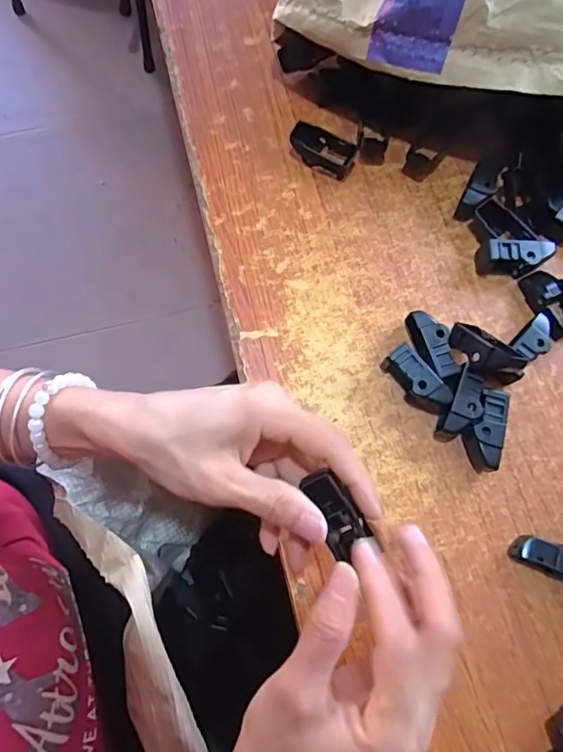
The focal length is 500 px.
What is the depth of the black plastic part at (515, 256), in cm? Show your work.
Opposite edges: (474, 255), (553, 256)
True span ≈ 5.7 cm
Span in pixels = √((553 − 474)² + (256 − 255)²) = 79 px
Distance = focal length × true span / span in pixels = 500 × 5.7 / 79 = 36.1 cm
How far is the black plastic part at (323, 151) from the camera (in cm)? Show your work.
Opposite edges: (289, 135), (354, 166)
True span ≈ 5.5 cm
Span in pixels = √((354 − 289)² + (166 − 135)²) = 72 px
Distance = focal length × true span / span in pixels = 500 × 5.5 / 72 = 38.2 cm
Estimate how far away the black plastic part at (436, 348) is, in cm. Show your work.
Opposite edges: (407, 316), (460, 371)
True span ≈ 5.2 cm
Span in pixels = √((460 − 407)² + (371 − 316)²) = 76 px
Distance = focal length × true span / span in pixels = 500 × 5.2 / 76 = 34.2 cm
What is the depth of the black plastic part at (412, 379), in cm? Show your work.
Opposite edges: (389, 353), (444, 411)
True span ≈ 5.3 cm
Span in pixels = √((444 − 389)² + (411 − 353)²) = 80 px
Distance = focal length × true span / span in pixels = 500 × 5.3 / 80 = 33.1 cm
